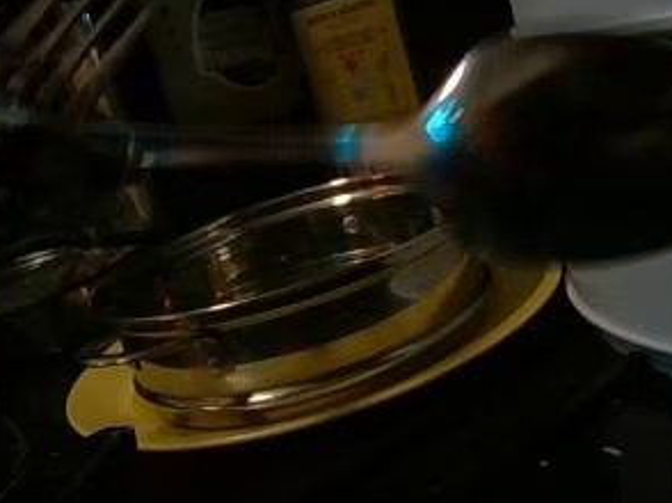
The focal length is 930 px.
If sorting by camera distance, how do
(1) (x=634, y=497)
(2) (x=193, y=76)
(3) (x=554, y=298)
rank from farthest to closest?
(2) (x=193, y=76) → (3) (x=554, y=298) → (1) (x=634, y=497)

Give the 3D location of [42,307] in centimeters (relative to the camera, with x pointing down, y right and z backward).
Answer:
(3.3, -17.4, -54.4)

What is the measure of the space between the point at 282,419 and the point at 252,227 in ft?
0.476

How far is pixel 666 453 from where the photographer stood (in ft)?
0.844

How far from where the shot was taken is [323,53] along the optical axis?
601 mm

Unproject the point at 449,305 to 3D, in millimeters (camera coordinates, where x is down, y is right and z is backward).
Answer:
(20, 42, -347)

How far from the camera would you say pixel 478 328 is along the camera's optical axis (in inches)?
13.73

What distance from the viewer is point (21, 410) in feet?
1.513

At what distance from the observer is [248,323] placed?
329 millimetres

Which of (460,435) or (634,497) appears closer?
(634,497)

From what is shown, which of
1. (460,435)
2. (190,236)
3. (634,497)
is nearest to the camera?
(634,497)

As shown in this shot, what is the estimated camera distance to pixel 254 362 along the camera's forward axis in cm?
33.5

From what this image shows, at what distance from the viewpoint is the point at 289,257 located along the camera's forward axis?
1.384 ft

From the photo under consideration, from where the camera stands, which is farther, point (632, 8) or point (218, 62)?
point (218, 62)

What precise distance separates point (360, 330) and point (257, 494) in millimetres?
73

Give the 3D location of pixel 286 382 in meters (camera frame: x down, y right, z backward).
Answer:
(0.047, -0.018, -0.330)

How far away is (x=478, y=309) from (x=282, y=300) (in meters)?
0.078

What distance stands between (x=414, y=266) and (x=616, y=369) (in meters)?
0.084

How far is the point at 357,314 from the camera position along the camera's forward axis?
339mm

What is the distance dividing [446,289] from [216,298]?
0.371 ft

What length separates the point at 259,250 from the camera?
0.434 m

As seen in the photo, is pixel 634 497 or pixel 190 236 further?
pixel 190 236

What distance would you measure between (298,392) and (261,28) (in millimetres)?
324
